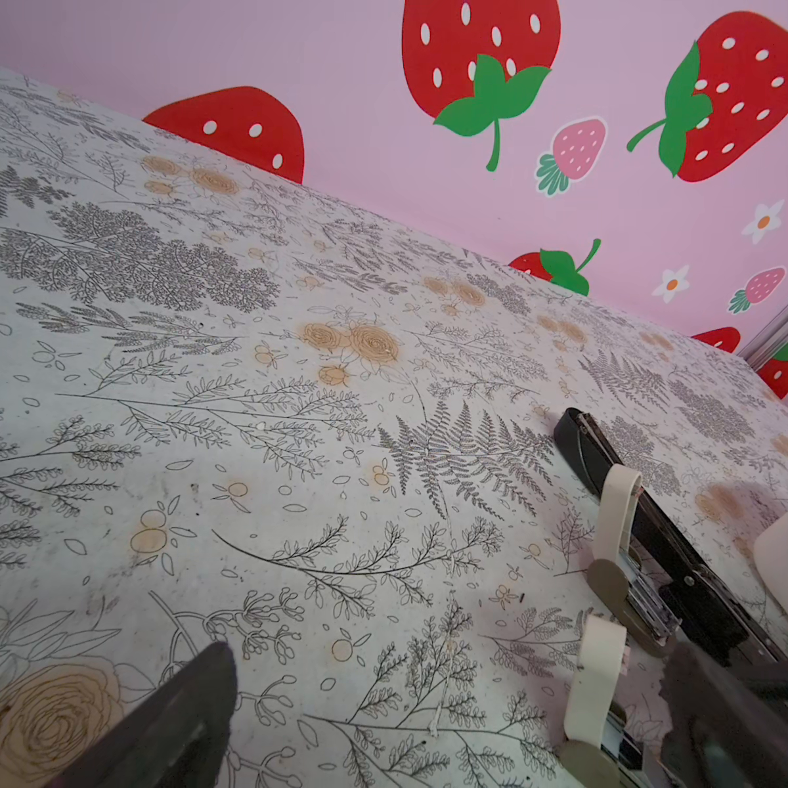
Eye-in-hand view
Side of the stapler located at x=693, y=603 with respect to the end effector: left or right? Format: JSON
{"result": "right"}
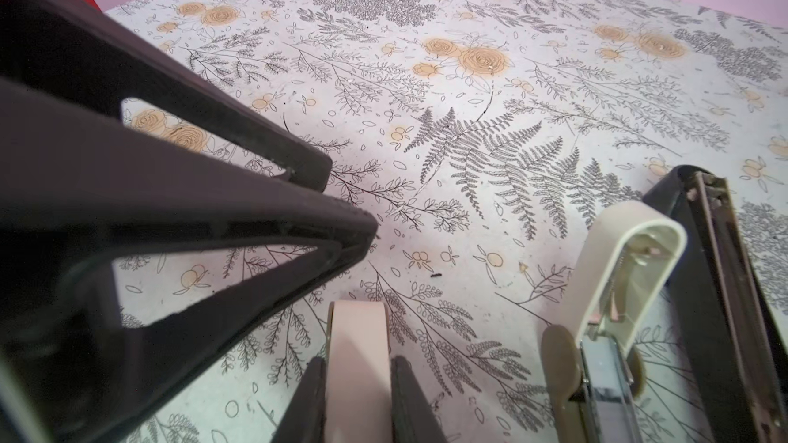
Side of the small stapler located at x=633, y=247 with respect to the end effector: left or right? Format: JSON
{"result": "right"}
